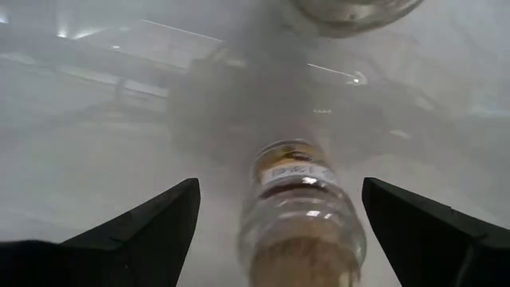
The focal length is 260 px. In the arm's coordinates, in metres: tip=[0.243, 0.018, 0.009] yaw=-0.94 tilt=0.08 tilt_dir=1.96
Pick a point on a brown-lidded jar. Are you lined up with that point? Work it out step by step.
Brown-lidded jar: pixel (301, 209)
Where the gripper would land: (284, 188)
Error right in the picture ≈ 0.004 m
Error up in the picture ≈ 0.012 m (measured in the arm's xy plane; from this camera angle, the point appears below the landing spot)
Picture right, in the arm's axes = (cos(yaw), sin(yaw)) = (cos(-0.94), sin(-0.94)) = (0.590, -0.808)
Picture up, in the arm's axes = (-sin(yaw), cos(yaw)) = (0.808, 0.590)
Move = error right × picture right + error up × picture up = 0.004 × (0.590, -0.808) + 0.012 × (0.808, 0.590) = (0.012, 0.004) m
New position = tip + move = (0.243, 0.018) + (0.012, 0.004) = (0.255, 0.022) m
Length of the move = √(0.012² + 0.004²) = 0.013 m
Lined up (within 0.02 m)? 0.013 < 0.02, so yes
